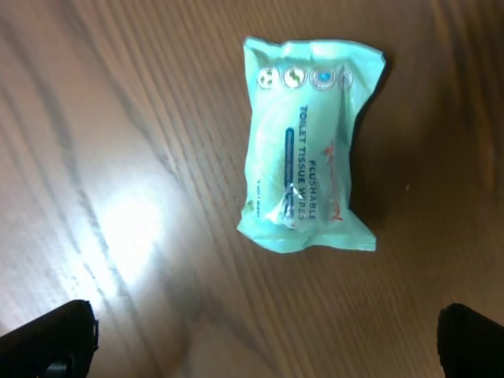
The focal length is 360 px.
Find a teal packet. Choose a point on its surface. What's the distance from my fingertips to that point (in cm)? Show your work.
Where the fingertips would meet: pixel (262, 321), depth ≈ 9.5 cm
Teal packet: pixel (312, 77), depth ≈ 18.6 cm
Forward = object depth − fingertip depth = 18.6 − 9.5 = 9.1 cm
Right of the fingertips ≈ 2.6 cm
Down from the fingertips ≈ -9.6 cm
Distance = √(forward² + right² + down²) = √(9.1² + 2.6² + (-9.6)²) = 13.5 cm
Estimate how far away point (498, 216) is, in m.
0.235
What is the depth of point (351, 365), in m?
0.255
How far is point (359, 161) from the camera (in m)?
0.230
